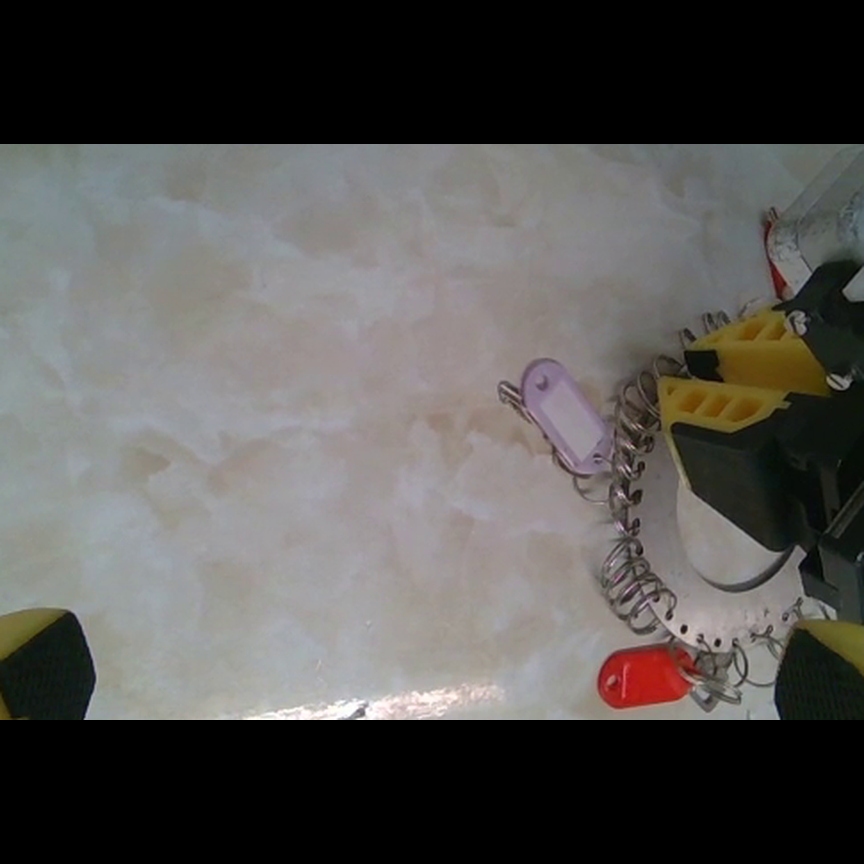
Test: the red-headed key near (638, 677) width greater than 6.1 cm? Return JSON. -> {"value": false}
